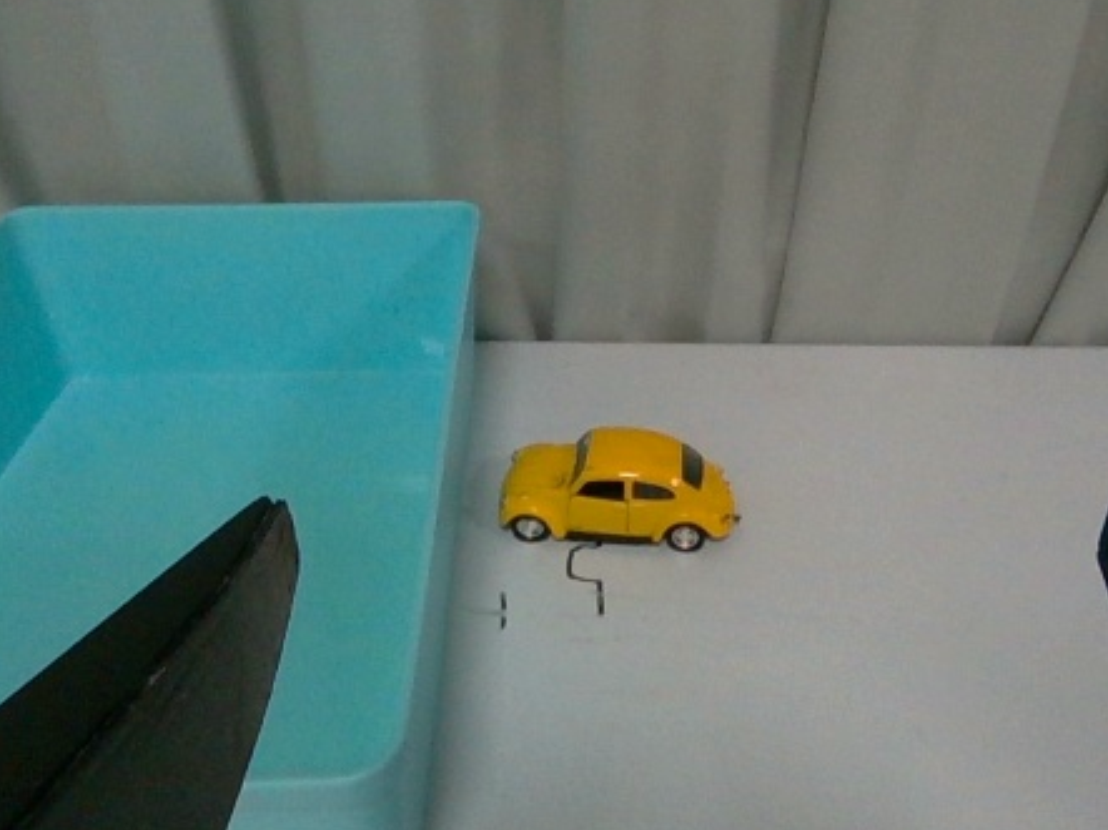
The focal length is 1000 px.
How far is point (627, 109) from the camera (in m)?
0.502
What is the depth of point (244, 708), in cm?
8.9
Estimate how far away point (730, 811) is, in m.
0.350
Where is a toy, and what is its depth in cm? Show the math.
Position in the image: (630, 482)
Endpoints: (504, 479), (734, 494)
Size in pixels = √((734 - 504)² + (494 - 479)²) = 230 px
True size ≈ 10.4 cm
Depth = focal length · true size / size in pixels = 1000 · 10.4 / 230 = 45.2 cm
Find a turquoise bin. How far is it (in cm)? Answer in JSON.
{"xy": [119, 374], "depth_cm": 54.7}
